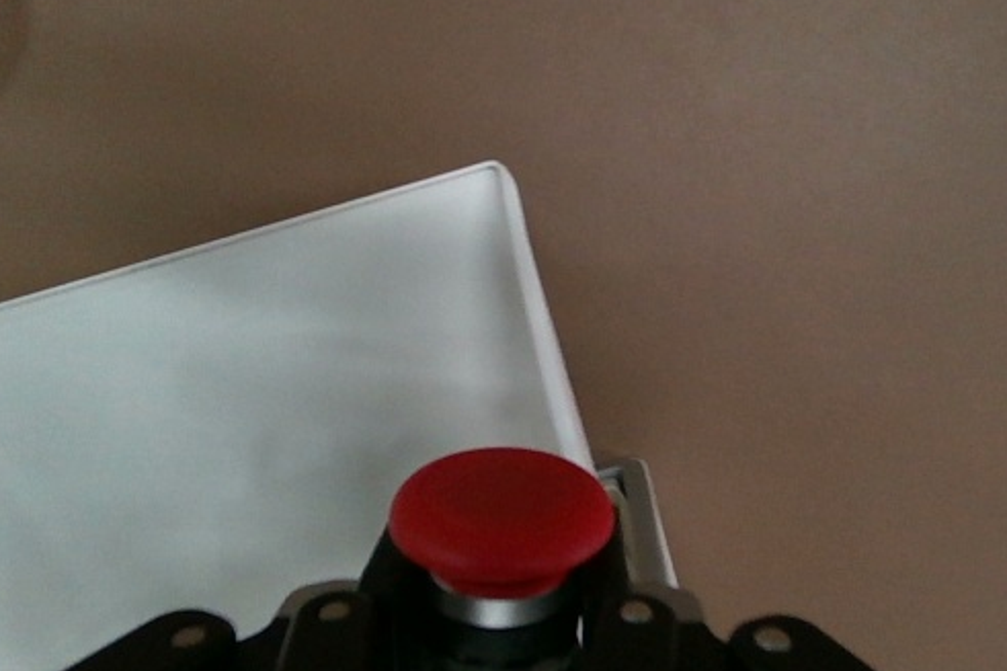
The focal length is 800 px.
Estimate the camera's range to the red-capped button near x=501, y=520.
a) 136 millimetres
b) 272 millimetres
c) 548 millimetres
a

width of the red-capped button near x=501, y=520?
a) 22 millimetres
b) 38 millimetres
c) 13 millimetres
b

